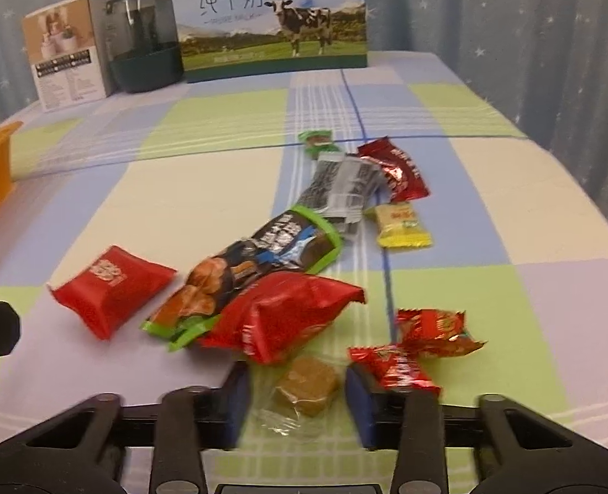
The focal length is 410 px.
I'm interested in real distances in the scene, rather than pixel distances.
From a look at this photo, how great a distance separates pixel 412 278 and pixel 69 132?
0.47 meters

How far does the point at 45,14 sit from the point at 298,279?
25.26 inches

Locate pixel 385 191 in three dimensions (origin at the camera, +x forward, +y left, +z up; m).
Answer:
(0.273, -0.054, 0.037)

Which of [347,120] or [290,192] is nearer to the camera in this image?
[290,192]

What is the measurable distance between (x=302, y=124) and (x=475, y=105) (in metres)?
0.20

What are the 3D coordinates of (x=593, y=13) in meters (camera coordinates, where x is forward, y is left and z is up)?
(0.637, -0.638, 0.529)

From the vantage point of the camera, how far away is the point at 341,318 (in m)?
0.20

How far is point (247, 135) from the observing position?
0.38m

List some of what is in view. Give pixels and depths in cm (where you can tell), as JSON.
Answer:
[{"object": "long green-edged pack", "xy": [243, 277]}, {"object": "bigger red bag", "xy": [288, 316], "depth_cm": 16.4}, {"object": "yellow sweet", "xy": [402, 225], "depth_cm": 23.6}]

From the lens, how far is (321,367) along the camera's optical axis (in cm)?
16.4

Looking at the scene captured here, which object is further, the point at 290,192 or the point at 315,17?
the point at 315,17

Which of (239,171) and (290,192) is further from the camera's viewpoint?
(239,171)

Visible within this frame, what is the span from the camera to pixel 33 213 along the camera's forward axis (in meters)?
0.32

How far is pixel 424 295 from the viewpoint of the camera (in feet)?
0.67

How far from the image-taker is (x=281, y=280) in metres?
0.17

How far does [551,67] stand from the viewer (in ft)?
2.41

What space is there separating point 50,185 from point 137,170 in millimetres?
102

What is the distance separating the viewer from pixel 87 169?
368 mm
